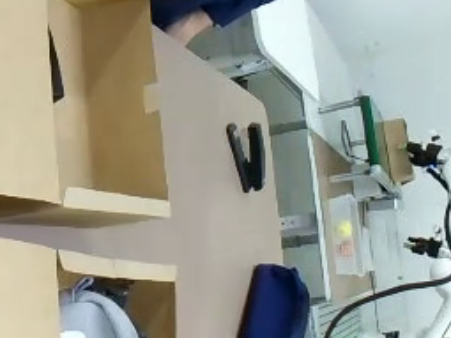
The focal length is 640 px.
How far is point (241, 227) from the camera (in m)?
1.042
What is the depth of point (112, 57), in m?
0.652
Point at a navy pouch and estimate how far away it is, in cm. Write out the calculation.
Pixel: (276, 312)
Edges: (242, 316), (304, 331)
Apparent size = sqrt((304 - 242)**2 + (331 - 316)**2) = 64 px
True size ~ 10.5 cm
Depth = focal length * true size / apparent size = 640 * 10.5 / 64 = 105.0 cm
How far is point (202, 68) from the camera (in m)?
0.976
